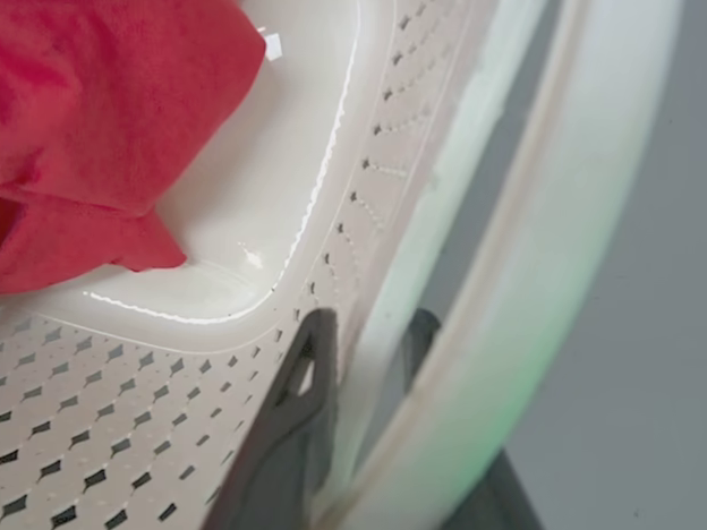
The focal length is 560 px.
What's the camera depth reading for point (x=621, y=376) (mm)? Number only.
396
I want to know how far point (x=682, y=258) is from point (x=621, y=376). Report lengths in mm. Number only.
94
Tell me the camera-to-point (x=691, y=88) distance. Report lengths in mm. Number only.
395
